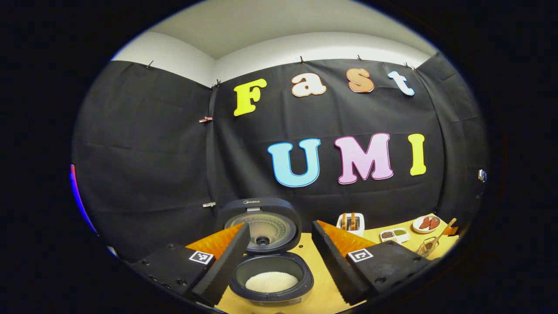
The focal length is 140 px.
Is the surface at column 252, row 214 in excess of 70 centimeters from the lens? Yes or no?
No.
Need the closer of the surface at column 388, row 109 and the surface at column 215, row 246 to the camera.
The surface at column 215, row 246.
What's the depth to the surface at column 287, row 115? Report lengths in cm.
Approx. 86.7 centimeters.
